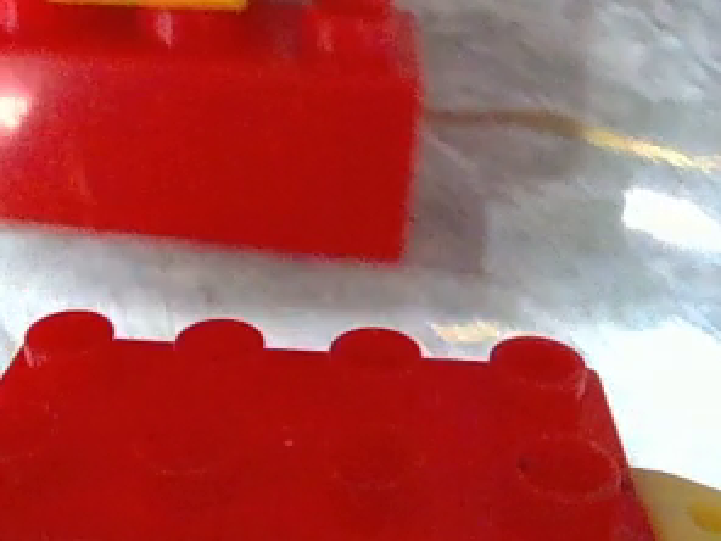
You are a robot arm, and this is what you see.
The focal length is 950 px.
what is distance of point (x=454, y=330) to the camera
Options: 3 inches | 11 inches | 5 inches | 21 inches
5 inches
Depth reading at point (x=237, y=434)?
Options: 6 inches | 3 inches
3 inches
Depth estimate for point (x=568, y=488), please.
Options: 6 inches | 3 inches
3 inches
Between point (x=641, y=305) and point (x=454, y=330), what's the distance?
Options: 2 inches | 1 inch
1 inch
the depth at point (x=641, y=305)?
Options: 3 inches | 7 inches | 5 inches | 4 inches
5 inches
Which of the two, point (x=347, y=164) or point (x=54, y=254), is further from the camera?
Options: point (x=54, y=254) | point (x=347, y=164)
point (x=54, y=254)
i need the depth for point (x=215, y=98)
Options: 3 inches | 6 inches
3 inches
